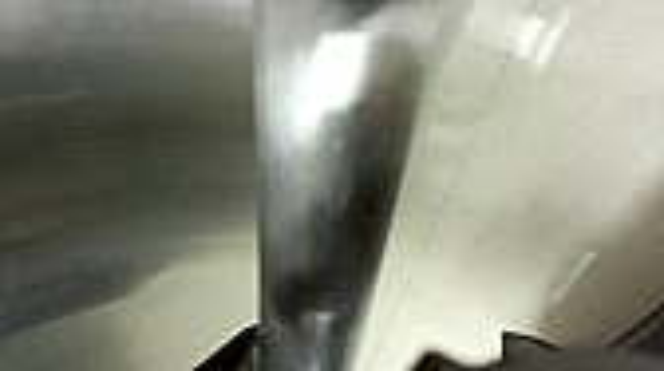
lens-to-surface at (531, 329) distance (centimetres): 78.2
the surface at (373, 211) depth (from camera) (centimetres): 7.2
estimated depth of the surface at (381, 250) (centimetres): 8.1
